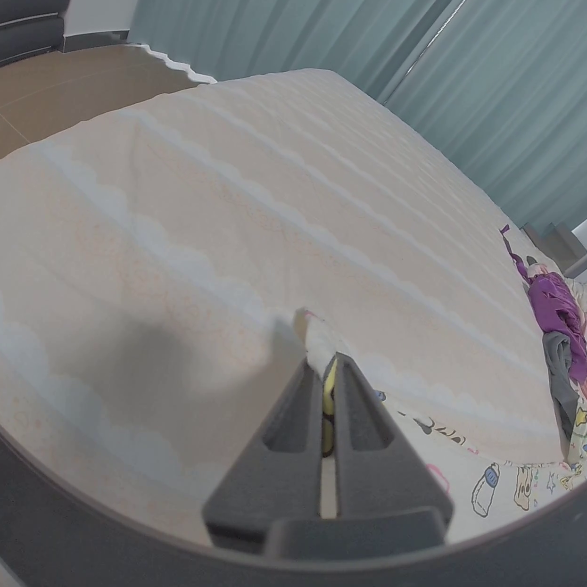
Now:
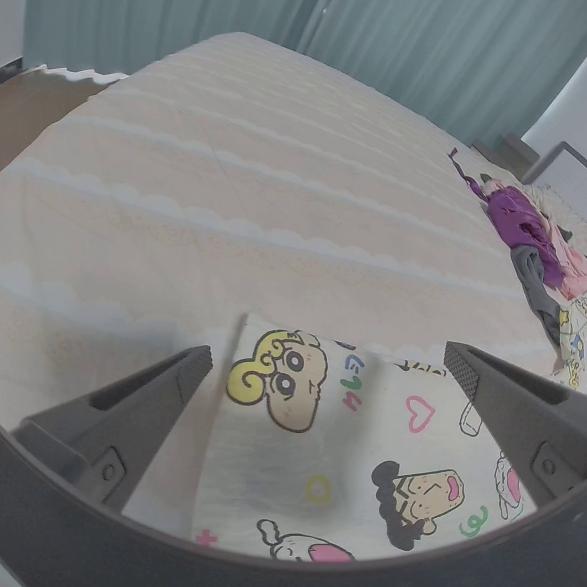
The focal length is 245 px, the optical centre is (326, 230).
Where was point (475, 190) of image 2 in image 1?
[520, 269]
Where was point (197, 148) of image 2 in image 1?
[292, 158]
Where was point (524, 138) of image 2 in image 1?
[575, 231]
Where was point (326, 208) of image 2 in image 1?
[392, 243]
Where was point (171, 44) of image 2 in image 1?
[266, 65]
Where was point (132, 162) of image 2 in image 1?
[237, 149]
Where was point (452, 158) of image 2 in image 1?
[503, 234]
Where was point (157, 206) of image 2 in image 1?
[254, 192]
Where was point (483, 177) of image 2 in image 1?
[529, 260]
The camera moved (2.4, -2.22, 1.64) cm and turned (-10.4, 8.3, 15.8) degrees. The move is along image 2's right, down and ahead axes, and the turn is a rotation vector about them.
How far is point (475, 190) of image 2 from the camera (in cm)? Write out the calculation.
Match in image 1: (520, 269)
Lens distortion: too large to triangulate
Depth by eye ≈ 50.3 cm
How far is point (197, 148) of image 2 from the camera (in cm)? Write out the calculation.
Match in image 1: (292, 158)
Lens distortion: too large to triangulate
Depth by eye ≈ 18.9 cm
